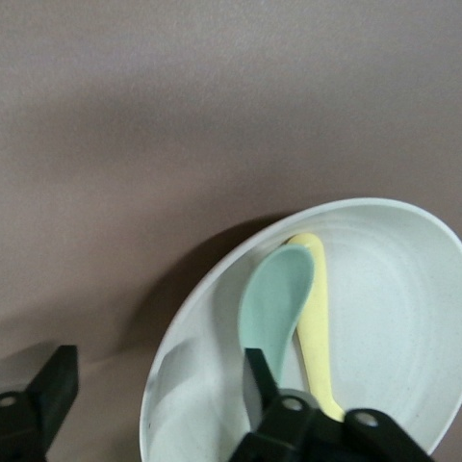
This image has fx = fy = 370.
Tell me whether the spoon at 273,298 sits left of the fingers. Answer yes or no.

No.

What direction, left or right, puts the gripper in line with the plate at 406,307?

From the hand's current position, the plate at 406,307 is to the right.

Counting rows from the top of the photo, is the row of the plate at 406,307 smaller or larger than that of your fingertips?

The row number is smaller for the plate at 406,307.

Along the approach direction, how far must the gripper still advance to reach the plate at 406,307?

The fingertips would come level with the plate at 406,307 after a forward move of 0.050 m.

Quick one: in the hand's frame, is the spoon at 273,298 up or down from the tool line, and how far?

The gripper's vertical error to the spoon at 273,298, expressed in its own frame, is 0.032 m up.

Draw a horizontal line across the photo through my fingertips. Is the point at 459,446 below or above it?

The point at 459,446 appears below the fingertips in the photo.

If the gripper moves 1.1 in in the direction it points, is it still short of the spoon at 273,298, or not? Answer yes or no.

No.

